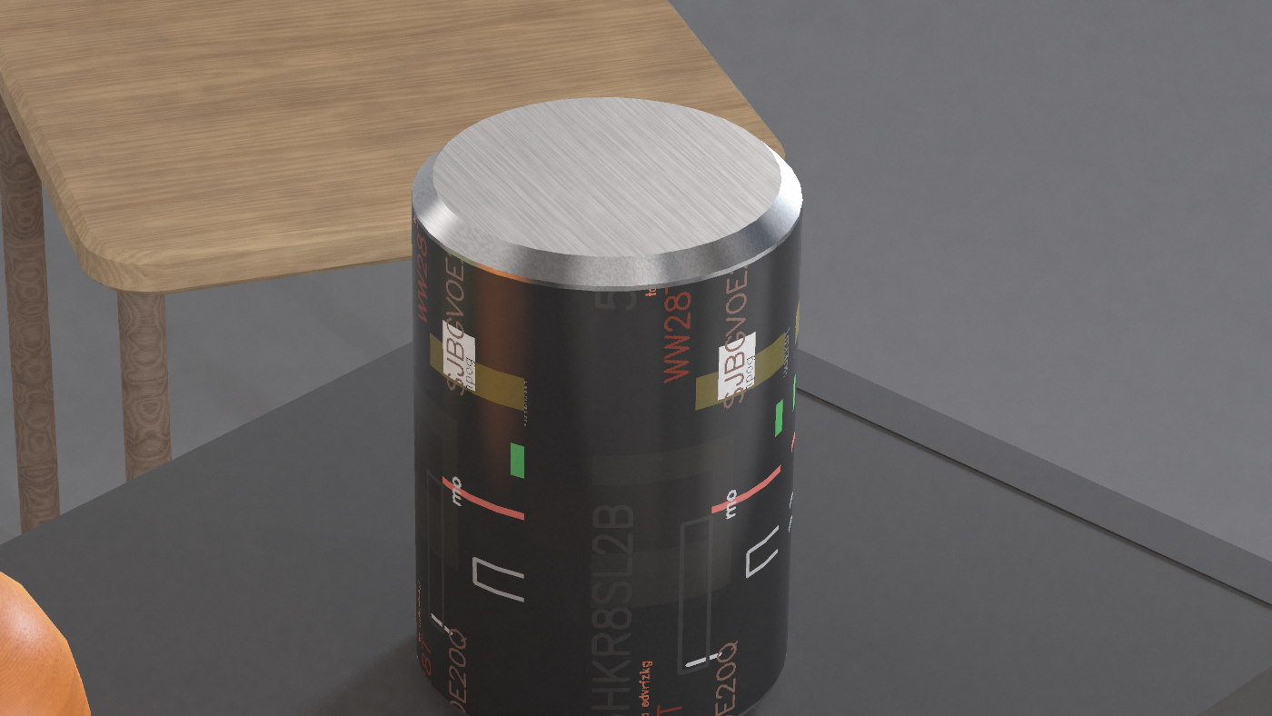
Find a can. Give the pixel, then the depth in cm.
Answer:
(604, 412), 84.8 cm

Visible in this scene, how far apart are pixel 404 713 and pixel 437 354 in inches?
3.22

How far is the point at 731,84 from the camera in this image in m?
2.892

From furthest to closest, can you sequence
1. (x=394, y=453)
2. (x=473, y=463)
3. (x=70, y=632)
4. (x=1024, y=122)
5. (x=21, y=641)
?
(x=1024, y=122) > (x=394, y=453) > (x=70, y=632) > (x=473, y=463) > (x=21, y=641)

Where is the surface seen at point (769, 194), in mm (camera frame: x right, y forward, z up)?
(25, 859, 31)

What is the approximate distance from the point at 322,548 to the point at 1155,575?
17.3 centimetres

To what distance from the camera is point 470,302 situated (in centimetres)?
84.7

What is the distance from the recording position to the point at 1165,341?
355.2 cm

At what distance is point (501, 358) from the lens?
848 millimetres

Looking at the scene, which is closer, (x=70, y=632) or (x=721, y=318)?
(x=721, y=318)

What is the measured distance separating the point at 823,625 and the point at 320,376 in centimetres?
256.9

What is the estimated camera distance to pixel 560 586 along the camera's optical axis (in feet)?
2.846

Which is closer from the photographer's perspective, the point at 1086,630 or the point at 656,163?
the point at 656,163

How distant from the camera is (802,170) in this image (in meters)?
3.797

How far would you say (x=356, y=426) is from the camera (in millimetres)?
1000

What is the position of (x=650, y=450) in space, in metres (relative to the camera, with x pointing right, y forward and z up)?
(0.003, 0.853, -0.017)

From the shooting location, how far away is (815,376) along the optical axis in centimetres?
102.0

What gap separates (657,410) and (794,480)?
0.138m
